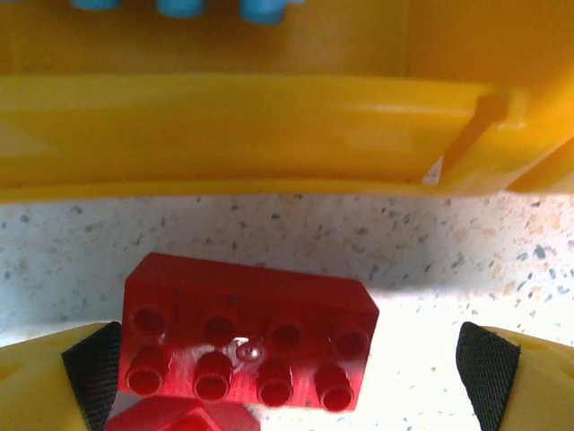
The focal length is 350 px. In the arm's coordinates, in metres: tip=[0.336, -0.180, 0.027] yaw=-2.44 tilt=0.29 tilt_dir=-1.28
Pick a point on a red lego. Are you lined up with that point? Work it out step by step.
Red lego: pixel (247, 333)
Going straight down, the gripper lands at: (291, 343)
Offset right in the image ≈ -0.013 m
Offset up in the image ≈ 0.005 m
Image right, in the arm's axes = (cos(yaw), sin(yaw)) = (cos(-2.44), sin(-2.44)) = (-0.764, -0.645)
Image up, in the arm's axes = (-sin(yaw), cos(yaw)) = (0.645, -0.764)
Move = offset right * image right + offset up * image up = -0.013 * (-0.764, -0.645) + 0.005 * (0.645, -0.764) = (0.013, 0.005) m
Goal = tip + move = (0.336, -0.180) + (0.013, 0.005) = (0.349, -0.175) m
Length of the move = sqrt(0.013^2 + 0.005^2) = 0.014 m
Lined up (within 0.02 m)? 0.014 < 0.02, so yes
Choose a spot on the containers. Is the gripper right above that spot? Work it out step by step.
Containers: pixel (270, 118)
Going straight down, the gripper lands at: (291, 343)
Offset right in the image ≈ -0.006 m
Offset up in the image ≈ 0.056 m
Image right, in the arm's axes = (cos(yaw), sin(yaw)) = (cos(-2.44), sin(-2.44)) = (-0.764, -0.645)
Image up, in the arm's axes = (-sin(yaw), cos(yaw)) = (0.645, -0.764)
Move = offset right * image right + offset up * image up = -0.006 * (-0.764, -0.645) + 0.056 * (0.645, -0.764) = (0.041, -0.039) m
Goal = tip + move = (0.336, -0.180) + (0.041, -0.039) = (0.377, -0.219) m
Length of the move = sqrt(0.041^2 + (-0.039)^2) = 0.057 m
Lined up (within 0.02 m)? 0.057 >= 0.02, so no
